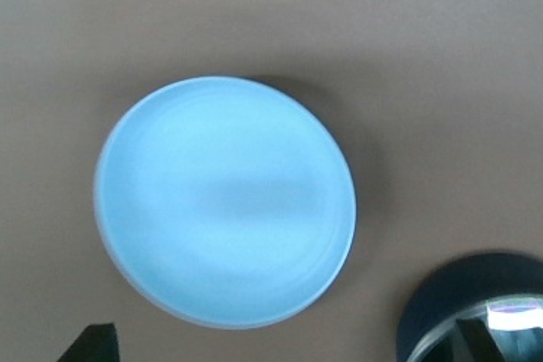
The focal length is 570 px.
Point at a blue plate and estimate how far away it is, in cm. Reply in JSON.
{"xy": [227, 202], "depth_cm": 44.7}
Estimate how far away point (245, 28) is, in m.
0.426
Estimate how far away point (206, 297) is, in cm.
44.6
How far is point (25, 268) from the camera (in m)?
0.475
